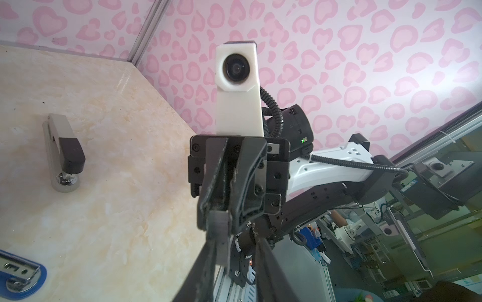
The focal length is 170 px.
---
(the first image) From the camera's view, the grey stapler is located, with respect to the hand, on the left.
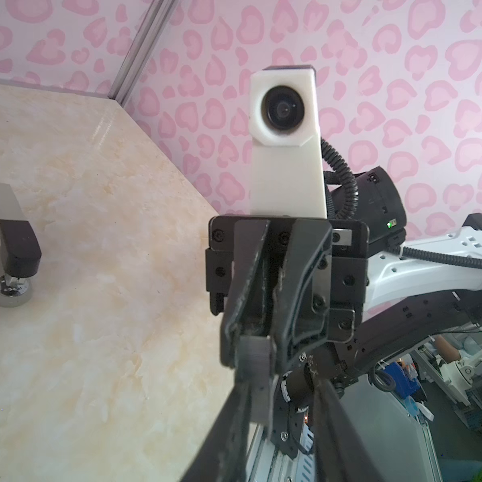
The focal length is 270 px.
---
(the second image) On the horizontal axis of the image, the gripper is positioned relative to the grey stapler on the right.
